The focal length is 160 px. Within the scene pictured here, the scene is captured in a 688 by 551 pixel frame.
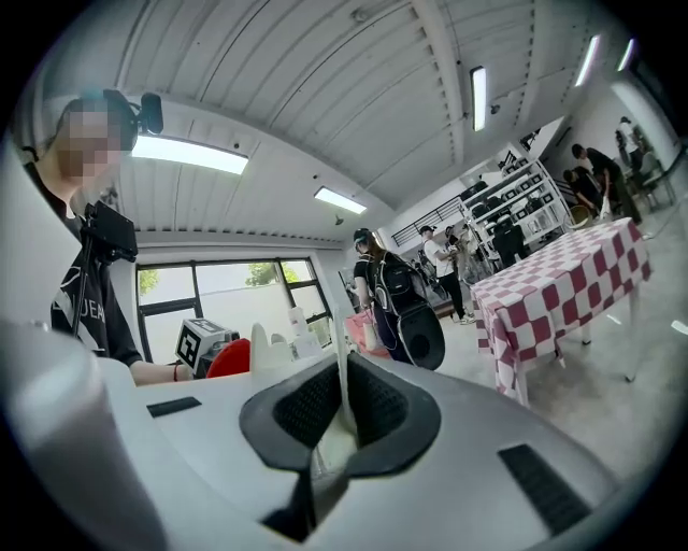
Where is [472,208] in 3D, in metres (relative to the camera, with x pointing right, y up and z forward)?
(2.767, 1.439, 2.874)

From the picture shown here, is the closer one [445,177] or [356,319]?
[356,319]

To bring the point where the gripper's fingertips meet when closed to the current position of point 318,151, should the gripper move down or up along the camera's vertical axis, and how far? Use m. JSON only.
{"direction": "up", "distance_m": 1.652}

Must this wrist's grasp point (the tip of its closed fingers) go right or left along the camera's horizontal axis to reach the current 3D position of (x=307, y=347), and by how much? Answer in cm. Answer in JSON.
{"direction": "left", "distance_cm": 62.3}

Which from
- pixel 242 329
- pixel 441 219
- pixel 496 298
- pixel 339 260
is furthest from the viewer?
pixel 441 219

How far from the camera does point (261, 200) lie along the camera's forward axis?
7.147ft

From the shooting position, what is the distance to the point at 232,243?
8.083 feet

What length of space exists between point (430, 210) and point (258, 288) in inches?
320.50

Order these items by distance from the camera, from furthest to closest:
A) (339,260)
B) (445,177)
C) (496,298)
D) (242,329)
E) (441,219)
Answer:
1. (441,219)
2. (339,260)
3. (445,177)
4. (242,329)
5. (496,298)

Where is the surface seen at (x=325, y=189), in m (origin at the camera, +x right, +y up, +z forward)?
(-0.284, 1.155, 2.071)

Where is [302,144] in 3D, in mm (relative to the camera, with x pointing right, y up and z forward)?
(-519, 1552, 1611)

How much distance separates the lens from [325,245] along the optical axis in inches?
174.18

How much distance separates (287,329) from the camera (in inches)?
120.84

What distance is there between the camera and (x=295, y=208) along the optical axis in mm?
2712

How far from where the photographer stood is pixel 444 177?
3.23 meters

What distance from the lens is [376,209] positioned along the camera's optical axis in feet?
13.06

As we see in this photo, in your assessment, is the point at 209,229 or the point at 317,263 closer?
the point at 209,229

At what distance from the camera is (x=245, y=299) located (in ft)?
8.88

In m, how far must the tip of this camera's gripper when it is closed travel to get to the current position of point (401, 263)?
1.09

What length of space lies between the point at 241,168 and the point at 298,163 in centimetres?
84.6

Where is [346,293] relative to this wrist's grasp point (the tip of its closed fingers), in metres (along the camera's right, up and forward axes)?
(0.026, -0.393, 3.622)

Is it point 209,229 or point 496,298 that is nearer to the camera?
point 496,298

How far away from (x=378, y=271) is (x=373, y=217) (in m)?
3.63

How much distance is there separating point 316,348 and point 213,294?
198.6 cm

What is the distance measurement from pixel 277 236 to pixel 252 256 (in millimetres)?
694

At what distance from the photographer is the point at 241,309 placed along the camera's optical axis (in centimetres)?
257.2

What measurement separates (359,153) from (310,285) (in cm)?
301.7
